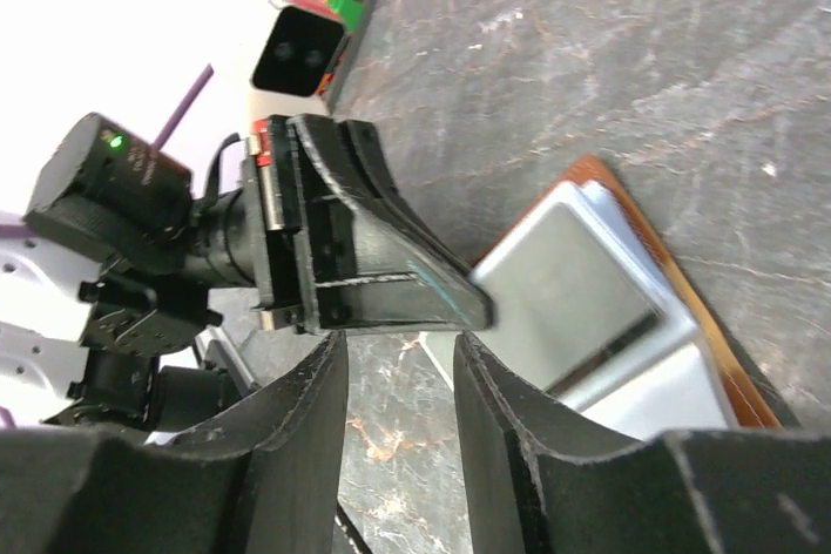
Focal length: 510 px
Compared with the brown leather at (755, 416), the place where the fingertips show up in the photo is higher.
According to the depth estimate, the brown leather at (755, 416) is 143 millimeters from the camera.
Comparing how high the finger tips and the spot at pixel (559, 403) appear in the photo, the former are higher.
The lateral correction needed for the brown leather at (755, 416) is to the right.
